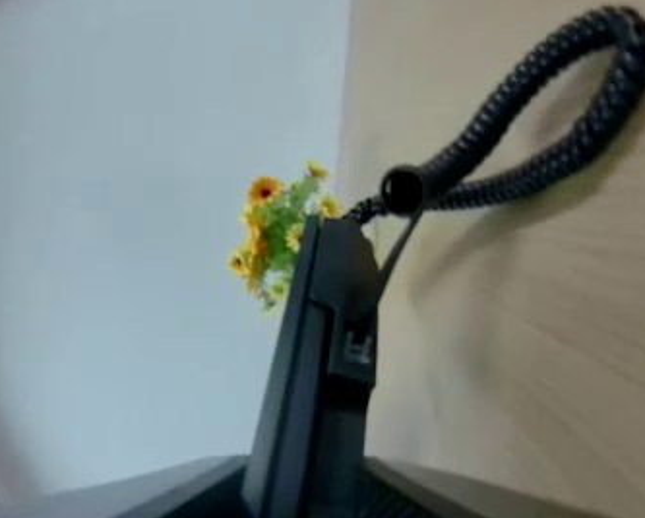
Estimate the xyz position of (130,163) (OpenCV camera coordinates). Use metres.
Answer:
(-0.518, -0.283, 0.721)

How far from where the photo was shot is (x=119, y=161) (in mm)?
716

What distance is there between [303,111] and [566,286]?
77.8cm

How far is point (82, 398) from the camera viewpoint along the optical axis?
2.626 ft

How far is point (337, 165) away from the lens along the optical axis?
744mm

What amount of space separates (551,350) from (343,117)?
714 mm

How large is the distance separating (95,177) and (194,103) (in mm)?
349

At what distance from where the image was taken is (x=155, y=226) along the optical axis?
75.4cm

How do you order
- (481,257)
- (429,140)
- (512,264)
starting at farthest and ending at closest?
(429,140), (481,257), (512,264)

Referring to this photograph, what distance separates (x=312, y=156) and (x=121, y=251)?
0.60 meters

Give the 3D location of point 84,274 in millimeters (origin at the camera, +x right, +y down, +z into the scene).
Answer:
(-729, 16, 746)

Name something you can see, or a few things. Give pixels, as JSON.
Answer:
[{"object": "cord", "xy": [541, 117]}, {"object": "phone", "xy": [318, 381]}]

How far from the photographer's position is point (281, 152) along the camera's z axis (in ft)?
2.49

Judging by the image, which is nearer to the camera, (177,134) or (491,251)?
(491,251)

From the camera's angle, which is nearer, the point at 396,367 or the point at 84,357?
the point at 396,367

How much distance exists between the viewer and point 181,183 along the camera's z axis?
74.5cm

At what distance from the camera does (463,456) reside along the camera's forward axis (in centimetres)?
12.1

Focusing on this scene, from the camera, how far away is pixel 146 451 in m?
0.86
